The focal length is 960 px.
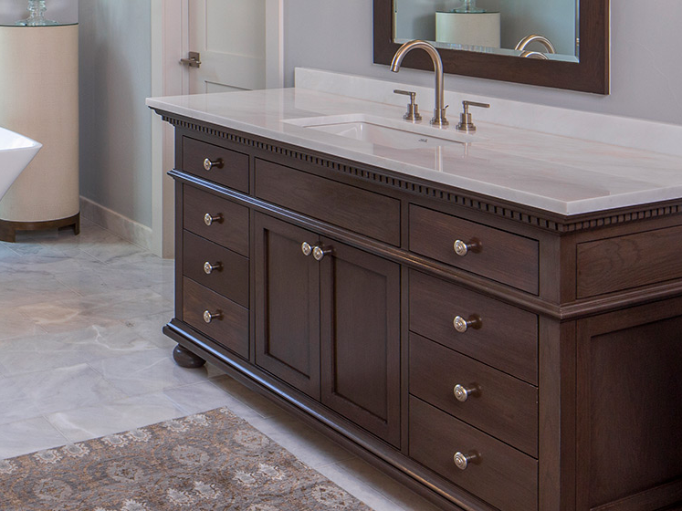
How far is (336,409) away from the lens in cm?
239

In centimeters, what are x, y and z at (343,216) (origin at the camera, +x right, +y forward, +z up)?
(1, 227, 9)

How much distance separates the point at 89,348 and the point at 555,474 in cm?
200

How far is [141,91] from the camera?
4.53 metres

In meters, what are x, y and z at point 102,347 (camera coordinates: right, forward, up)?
(-0.82, 3.32, -0.31)

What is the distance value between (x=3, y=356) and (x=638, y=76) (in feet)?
7.25

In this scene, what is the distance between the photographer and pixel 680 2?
2.02 metres

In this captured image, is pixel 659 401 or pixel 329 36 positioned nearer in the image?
pixel 659 401

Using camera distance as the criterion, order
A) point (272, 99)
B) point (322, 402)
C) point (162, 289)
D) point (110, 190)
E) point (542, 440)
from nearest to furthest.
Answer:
point (542, 440), point (322, 402), point (272, 99), point (162, 289), point (110, 190)

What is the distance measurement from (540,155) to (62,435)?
4.84 ft

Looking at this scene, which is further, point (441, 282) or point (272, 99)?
point (272, 99)

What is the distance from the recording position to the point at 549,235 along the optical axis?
1.68 m

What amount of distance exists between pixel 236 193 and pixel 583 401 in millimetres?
1276

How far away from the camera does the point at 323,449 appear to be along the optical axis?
2535 mm

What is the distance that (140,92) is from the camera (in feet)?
14.9

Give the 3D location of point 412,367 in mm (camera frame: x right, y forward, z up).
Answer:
(156, 2110, -246)

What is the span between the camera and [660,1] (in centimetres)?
206

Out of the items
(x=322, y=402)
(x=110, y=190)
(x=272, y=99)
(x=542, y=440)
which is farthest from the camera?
(x=110, y=190)

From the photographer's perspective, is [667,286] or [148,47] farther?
[148,47]

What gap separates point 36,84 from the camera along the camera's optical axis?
4553 millimetres

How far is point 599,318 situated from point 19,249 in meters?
3.49

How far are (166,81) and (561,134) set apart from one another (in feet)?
7.87

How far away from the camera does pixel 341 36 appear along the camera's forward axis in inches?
124
